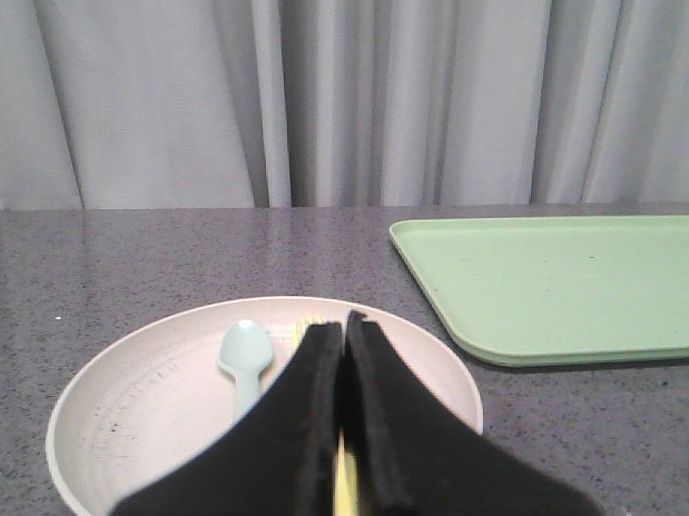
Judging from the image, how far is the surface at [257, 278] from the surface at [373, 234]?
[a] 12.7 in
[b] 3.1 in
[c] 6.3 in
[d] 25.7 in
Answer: c
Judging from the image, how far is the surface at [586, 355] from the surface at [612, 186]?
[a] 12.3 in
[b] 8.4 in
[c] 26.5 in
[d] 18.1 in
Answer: d
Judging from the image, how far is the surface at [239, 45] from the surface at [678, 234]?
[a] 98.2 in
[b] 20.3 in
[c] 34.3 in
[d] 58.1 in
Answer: b
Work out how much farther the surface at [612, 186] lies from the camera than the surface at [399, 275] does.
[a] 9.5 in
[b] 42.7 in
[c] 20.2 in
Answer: a
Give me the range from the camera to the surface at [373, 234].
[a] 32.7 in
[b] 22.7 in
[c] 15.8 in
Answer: b
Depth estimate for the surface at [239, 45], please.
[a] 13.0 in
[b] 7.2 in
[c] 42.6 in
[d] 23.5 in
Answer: d
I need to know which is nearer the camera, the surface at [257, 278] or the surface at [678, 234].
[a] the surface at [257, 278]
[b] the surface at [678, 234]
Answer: a
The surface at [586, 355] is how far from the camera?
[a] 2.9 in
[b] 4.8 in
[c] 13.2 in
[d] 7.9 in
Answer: c
